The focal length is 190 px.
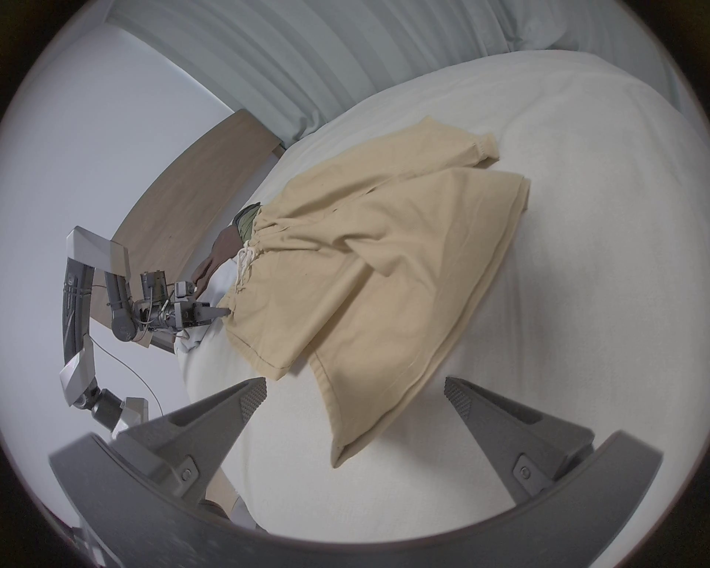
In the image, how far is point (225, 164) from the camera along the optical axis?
873 mm

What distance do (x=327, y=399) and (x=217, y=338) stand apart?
1.033 feet

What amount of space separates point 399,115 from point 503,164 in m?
0.367

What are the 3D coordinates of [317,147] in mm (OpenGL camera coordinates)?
(-137, 522, -623)

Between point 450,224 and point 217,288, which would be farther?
point 217,288

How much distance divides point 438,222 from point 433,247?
2.1cm

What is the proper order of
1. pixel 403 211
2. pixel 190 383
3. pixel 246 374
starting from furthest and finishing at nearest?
pixel 190 383, pixel 246 374, pixel 403 211

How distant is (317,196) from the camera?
26.9 cm

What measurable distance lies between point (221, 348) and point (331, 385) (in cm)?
26.9

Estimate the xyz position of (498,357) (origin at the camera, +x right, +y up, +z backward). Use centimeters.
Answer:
(8.0, -3.9, -8.7)

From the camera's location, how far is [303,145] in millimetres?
876

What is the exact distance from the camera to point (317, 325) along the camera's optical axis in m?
0.162

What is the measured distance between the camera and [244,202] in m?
0.979

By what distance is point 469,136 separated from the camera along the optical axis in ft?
0.500

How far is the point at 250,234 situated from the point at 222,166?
2.707ft

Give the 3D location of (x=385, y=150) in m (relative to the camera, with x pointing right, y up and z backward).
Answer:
(0.046, 0.192, -0.236)

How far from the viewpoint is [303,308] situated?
186 mm

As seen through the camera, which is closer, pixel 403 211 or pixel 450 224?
pixel 450 224

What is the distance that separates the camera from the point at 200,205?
79.0cm

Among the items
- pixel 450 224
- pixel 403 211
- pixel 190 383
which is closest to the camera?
pixel 450 224

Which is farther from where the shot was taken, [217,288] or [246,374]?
[217,288]

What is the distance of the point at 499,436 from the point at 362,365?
9.9cm

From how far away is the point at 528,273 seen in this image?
0.094 metres
